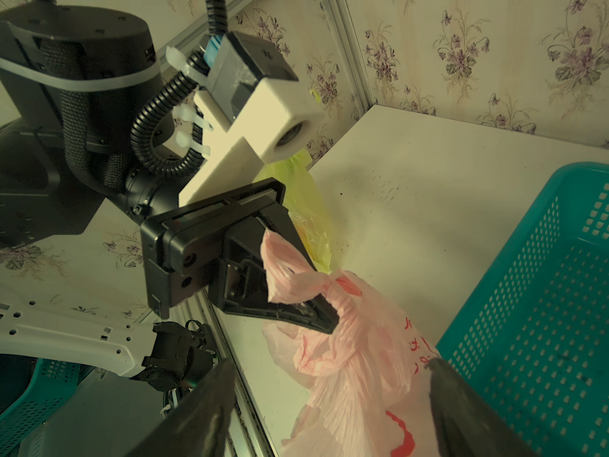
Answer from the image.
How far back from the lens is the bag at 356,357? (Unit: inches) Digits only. 5.8
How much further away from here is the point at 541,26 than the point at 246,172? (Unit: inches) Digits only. 9.0
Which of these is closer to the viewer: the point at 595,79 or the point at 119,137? point at 119,137
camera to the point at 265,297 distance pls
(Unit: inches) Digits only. 6.6
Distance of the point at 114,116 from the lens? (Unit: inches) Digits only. 6.2
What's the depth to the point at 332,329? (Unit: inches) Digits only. 5.6
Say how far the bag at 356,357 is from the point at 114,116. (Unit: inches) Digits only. 7.5
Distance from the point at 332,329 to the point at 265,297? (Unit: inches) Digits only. 1.9
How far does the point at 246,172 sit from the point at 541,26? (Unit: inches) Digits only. 22.2
